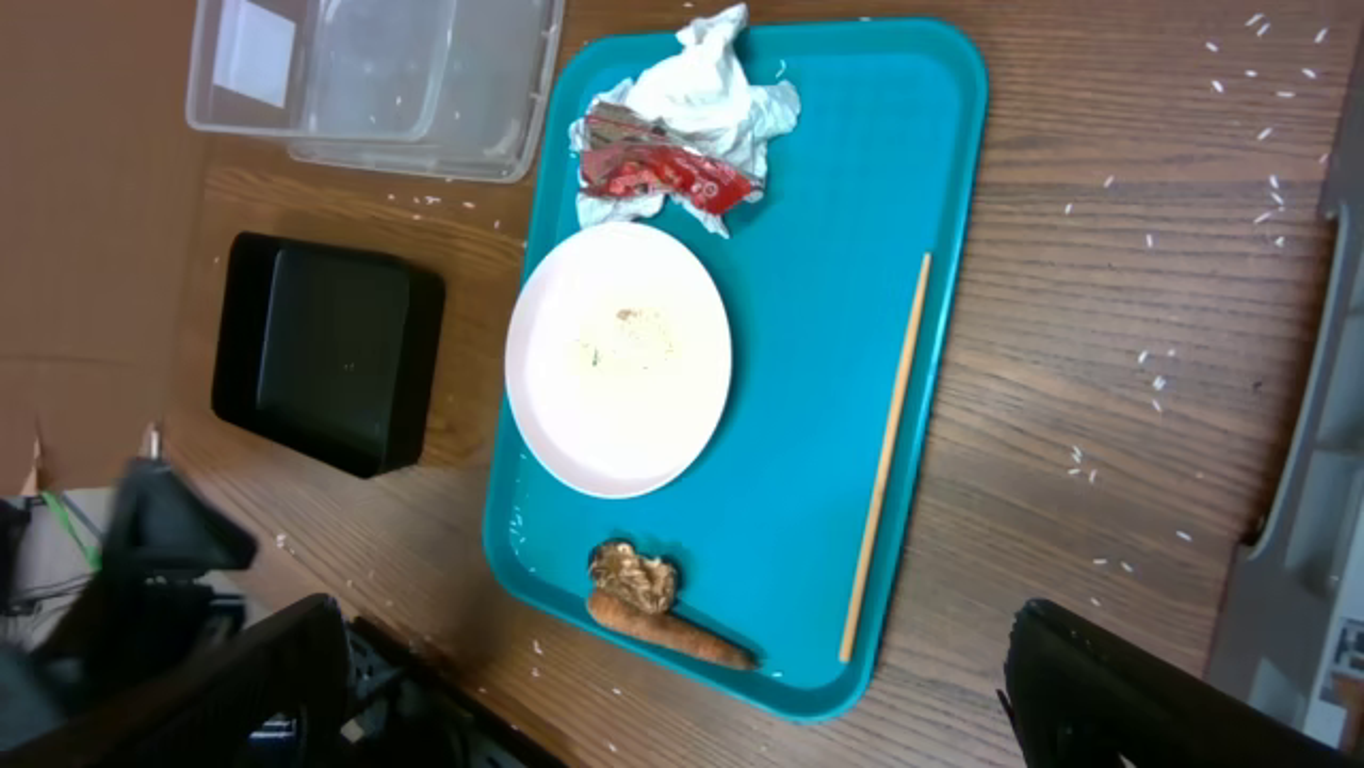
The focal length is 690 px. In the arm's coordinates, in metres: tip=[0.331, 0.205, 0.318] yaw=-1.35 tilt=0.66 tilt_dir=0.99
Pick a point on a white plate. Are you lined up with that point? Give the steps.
White plate: pixel (619, 338)
Going straight down, the gripper lands at: (954, 460)
Gap right in the image ~ -0.211 m
Gap up in the image ~ 0.074 m
Image right, in the arm's axes = (cos(yaw), sin(yaw)) = (cos(-1.35), sin(-1.35)) = (0.219, -0.976)
Image up, in the arm's axes = (-sin(yaw), cos(yaw)) = (0.976, 0.219)
Move = gap right * image right + gap up * image up = -0.211 * (0.219, -0.976) + 0.074 * (0.976, 0.219) = (0.026, 0.222) m
New position = tip + move = (0.331, 0.205) + (0.026, 0.222) = (0.357, 0.427) m
Length of the move = sqrt(0.026**2 + 0.222**2) = 0.224 m
Lined up (within 0.02 m)? 0.224 >= 0.02, so no
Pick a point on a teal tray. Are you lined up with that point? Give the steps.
Teal tray: pixel (755, 521)
Going straight down, the gripper lands at: (954, 460)
Gap right in the image ~ -0.117 m
Gap up in the image ~ -0.043 m
Image right, in the arm's axes = (cos(yaw), sin(yaw)) = (cos(-1.35), sin(-1.35)) = (0.219, -0.976)
Image up, in the arm's axes = (-sin(yaw), cos(yaw)) = (0.976, 0.219)
Move = gap right * image right + gap up * image up = -0.117 * (0.219, -0.976) + (-0.043) * (0.976, 0.219) = (-0.068, 0.105) m
New position = tip + move = (0.331, 0.205) + (-0.068, 0.105) = (0.263, 0.310) m
Length of the move = sqrt((-0.068)**2 + 0.105**2) = 0.125 m
Lined up (within 0.02 m)? 0.125 >= 0.02, so no
